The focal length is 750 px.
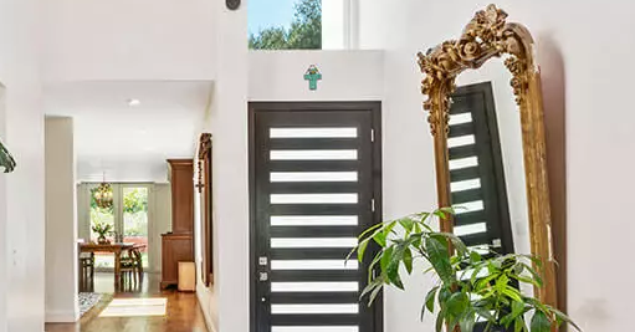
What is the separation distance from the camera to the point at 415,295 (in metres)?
5.16

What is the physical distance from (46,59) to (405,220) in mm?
3674

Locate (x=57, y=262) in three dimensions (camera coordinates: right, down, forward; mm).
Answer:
(-2643, 985, 7410)

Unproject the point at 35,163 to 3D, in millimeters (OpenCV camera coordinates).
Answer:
(-2091, -19, 5417)

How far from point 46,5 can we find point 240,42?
5.02ft

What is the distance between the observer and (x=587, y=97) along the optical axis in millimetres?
3140

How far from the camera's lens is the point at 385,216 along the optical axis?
583cm

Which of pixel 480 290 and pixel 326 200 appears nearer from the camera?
pixel 480 290

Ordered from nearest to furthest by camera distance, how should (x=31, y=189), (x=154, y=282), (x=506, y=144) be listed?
(x=506, y=144)
(x=31, y=189)
(x=154, y=282)

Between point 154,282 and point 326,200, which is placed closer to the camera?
point 326,200

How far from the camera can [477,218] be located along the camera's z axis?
385 centimetres

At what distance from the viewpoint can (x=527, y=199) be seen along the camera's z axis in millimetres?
3311

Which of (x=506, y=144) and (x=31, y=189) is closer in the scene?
(x=506, y=144)

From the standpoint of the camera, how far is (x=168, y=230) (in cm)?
1438

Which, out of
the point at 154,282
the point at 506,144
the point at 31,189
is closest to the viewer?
the point at 506,144

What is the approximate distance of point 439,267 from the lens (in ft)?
9.69

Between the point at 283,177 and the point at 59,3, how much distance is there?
2.18 metres

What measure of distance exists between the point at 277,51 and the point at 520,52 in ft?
9.46

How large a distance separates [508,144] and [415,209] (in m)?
1.70

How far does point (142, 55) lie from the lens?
18.6 feet

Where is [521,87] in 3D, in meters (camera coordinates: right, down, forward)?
(0.88, -0.34, 3.30)

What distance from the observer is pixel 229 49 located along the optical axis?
5.55 metres

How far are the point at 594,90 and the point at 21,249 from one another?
3733mm
